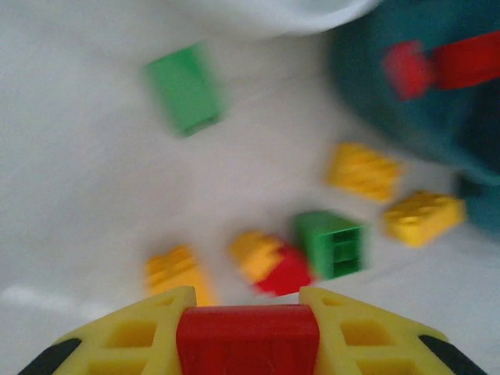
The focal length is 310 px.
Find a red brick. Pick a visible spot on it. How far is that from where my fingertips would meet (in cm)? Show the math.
Where the fingertips would meet: pixel (248, 304), depth: about 9.3 cm
Red brick: pixel (248, 342), depth: about 6.4 cm
Forward = object depth - fingertip depth = 6.4 - 9.3 = -2.9 cm
Right of the fingertips: about 0.0 cm
Down from the fingertips: about -0.3 cm
Distance = sqrt(forward^2 + right^2 + down^2) = sqrt((-2.9)^2 + 0.0^2 + (-0.3)^2) = 2.9 cm
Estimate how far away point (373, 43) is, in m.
0.145
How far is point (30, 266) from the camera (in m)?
0.167
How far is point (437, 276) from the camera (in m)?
0.284
